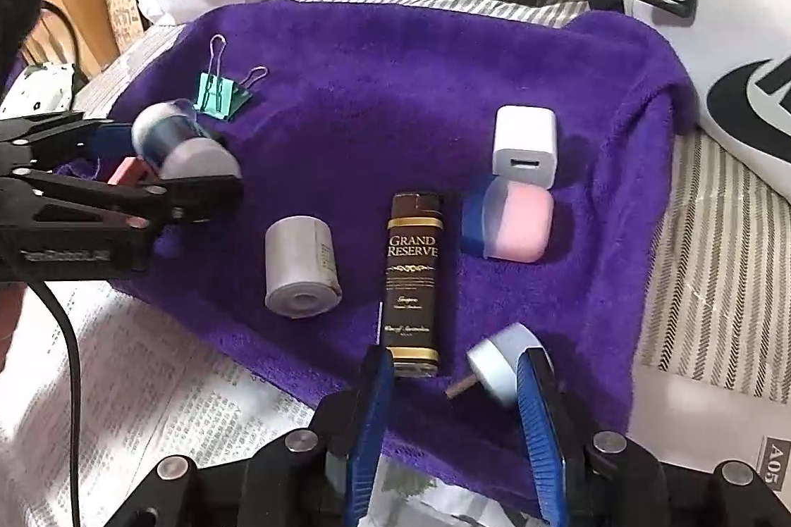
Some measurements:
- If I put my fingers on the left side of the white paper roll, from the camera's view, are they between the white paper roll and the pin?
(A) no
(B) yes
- (A)
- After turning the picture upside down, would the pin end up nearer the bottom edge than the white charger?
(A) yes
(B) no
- (B)
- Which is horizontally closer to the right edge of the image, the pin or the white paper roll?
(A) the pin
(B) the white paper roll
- (A)
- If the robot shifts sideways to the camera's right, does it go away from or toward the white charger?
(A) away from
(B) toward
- (B)
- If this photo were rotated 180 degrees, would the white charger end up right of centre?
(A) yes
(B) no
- (B)
